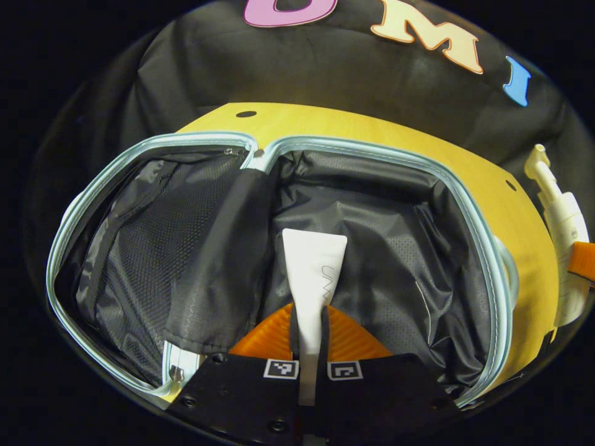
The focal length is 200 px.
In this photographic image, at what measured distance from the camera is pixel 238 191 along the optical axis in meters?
0.139

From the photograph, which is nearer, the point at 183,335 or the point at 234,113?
the point at 183,335

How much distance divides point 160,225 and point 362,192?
0.220 m

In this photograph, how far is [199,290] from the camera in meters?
0.089

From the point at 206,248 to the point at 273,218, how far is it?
0.316 ft

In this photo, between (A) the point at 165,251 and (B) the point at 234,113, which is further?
(B) the point at 234,113

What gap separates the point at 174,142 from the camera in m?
0.211

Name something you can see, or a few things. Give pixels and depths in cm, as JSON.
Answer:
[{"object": "flat white tube", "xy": [313, 273], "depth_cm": 14.4}, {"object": "open suitcase", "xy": [479, 216], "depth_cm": 14.0}]

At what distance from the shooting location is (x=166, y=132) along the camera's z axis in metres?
0.595

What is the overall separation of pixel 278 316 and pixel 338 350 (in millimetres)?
49

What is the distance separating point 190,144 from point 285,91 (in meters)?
0.417

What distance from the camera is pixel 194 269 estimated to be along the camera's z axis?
0.318ft

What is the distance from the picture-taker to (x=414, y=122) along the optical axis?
1.482ft

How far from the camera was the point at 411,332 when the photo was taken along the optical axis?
5.01 inches

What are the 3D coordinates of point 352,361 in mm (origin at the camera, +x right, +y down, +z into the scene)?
(21, 65, 60)

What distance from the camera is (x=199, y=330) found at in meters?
0.076

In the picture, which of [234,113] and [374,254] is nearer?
[374,254]

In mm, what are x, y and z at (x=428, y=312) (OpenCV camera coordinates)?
(123, 98, 141)
